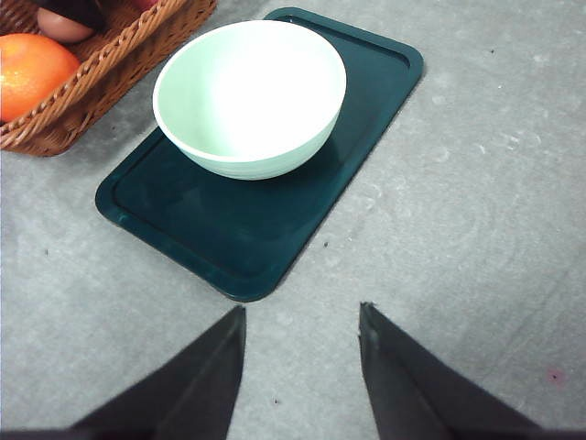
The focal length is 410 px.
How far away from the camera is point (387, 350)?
0.309 feet

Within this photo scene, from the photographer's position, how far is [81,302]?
0.287 metres

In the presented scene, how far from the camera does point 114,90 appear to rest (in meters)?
0.361

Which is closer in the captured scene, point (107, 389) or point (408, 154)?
point (107, 389)

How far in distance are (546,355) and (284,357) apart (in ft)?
0.521

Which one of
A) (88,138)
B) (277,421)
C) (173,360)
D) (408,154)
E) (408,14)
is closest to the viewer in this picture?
(173,360)

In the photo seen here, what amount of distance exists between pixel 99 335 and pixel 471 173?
287 mm

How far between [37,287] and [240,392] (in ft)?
0.543

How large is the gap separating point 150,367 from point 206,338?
0.618ft

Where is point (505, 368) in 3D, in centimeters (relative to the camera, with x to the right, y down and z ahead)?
(12.3, 8.9, 24.9)

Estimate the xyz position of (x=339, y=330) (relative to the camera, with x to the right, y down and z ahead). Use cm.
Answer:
(2.5, 7.2, 26.6)

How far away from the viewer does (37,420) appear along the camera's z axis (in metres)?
0.252

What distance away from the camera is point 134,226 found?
1.000 ft

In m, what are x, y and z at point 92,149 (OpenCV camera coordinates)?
(-0.176, -0.058, 0.352)

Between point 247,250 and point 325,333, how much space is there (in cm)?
7.8

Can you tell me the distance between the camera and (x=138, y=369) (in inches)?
10.34

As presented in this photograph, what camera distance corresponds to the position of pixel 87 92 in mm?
311

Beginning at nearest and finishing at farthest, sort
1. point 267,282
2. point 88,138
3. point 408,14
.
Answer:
point 267,282 → point 88,138 → point 408,14

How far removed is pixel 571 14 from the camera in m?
0.390

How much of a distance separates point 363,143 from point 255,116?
0.296ft

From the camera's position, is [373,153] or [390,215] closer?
[390,215]

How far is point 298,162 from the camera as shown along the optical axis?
28.1 centimetres

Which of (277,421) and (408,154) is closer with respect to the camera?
(277,421)
